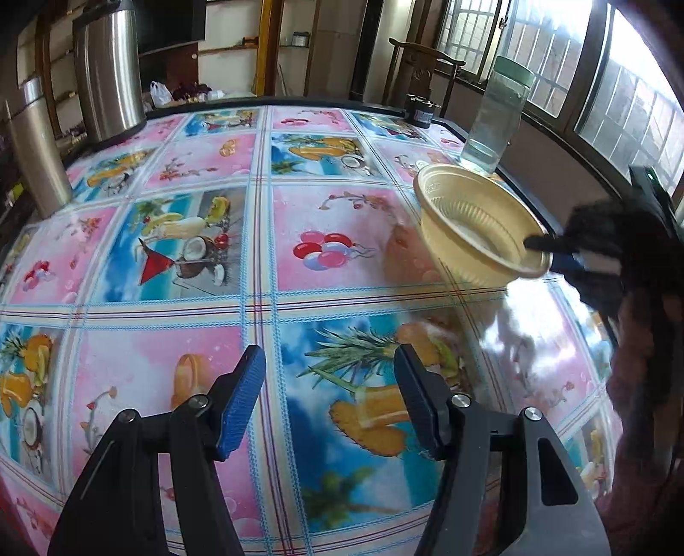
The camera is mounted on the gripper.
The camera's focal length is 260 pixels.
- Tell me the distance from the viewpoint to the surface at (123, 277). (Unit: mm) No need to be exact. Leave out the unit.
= 152
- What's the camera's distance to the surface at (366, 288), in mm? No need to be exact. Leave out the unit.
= 175
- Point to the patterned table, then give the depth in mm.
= (265, 257), 179mm
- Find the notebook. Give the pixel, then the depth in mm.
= notebook not found
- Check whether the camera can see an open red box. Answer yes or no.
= no
